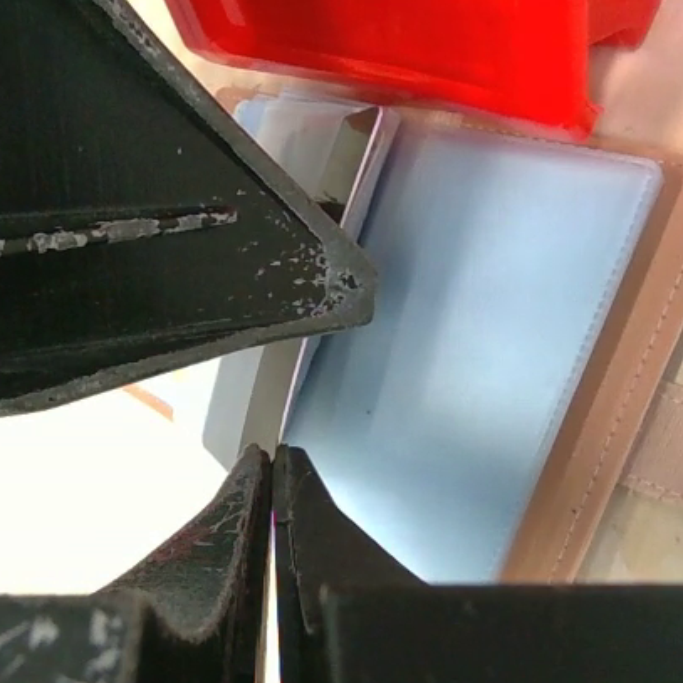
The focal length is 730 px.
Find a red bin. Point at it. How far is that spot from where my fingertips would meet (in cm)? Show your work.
Where the fingertips would meet: pixel (278, 461), depth ≈ 14.9 cm
Red bin: pixel (467, 29), depth ≈ 13.0 cm
Forward = object depth - fingertip depth = 13.0 - 14.9 = -1.9 cm
Right of the fingertips ≈ 3.5 cm
Down from the fingertips ≈ -8.0 cm
Total distance = sqrt(forward^2 + right^2 + down^2) = sqrt((-1.9)^2 + 3.5^2 + (-8.0)^2) = 8.9 cm
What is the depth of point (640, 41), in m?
0.147
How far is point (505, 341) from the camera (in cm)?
15.0
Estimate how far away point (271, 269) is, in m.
0.129
